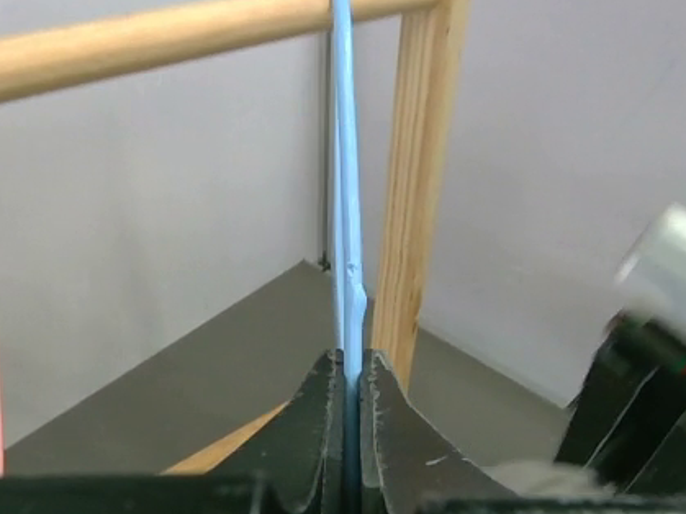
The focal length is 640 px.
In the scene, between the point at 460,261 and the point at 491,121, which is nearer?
the point at 491,121

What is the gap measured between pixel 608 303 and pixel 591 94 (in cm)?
26.6

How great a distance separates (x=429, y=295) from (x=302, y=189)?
26.5 centimetres

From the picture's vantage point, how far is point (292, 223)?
41.14 inches

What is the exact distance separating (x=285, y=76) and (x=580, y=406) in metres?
0.735

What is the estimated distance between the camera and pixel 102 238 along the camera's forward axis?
0.771 m

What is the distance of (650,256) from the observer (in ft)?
0.644

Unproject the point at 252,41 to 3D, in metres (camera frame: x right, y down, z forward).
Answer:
(-0.049, -0.118, 0.356)

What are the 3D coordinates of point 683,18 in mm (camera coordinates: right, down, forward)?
(331, -231, 622)

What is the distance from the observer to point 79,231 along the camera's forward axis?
0.743 meters

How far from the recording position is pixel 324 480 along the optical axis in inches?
3.09

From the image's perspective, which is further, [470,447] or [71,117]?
[470,447]

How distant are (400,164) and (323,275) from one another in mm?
574

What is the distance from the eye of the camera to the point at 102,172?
734mm

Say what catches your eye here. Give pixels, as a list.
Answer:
- thin light-blue wire hanger (338, 136)

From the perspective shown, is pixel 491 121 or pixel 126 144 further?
pixel 491 121

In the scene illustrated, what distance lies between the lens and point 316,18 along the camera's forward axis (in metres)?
0.371

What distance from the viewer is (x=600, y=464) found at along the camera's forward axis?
24.7cm
